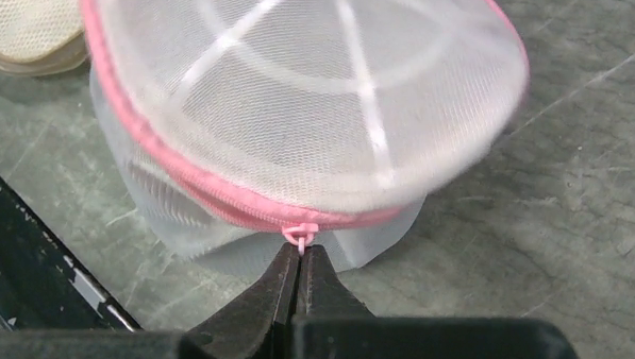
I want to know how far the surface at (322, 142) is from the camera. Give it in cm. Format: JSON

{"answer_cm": 13.7}

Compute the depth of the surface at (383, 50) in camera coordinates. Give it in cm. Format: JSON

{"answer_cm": 14.4}

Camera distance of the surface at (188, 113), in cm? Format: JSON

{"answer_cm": 13.8}

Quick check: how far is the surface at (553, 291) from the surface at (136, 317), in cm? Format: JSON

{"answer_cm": 23.5}

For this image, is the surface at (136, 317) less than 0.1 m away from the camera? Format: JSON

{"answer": false}

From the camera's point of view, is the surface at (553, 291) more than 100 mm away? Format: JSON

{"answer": true}

